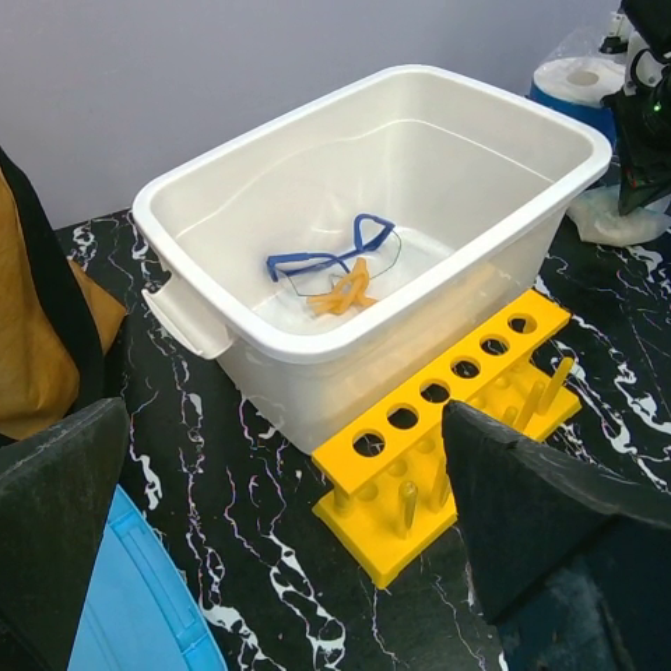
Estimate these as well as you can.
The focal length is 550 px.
Can you tell how far the blue lid at (141, 615) is from the camera? Reply in plain English.
Answer:
384 mm.
Forward distance along the approach axis, fingertips to the yellow tube rack at (387, 509)? Reply in plain English.
Answer:
Estimated 88 mm.
Is the blue lid at (141, 615) located at the right of the gripper, in this picture?
Answer:
No.
gripper has to go right for the yellow tube rack at (387, 509)?
Answer:
Yes.
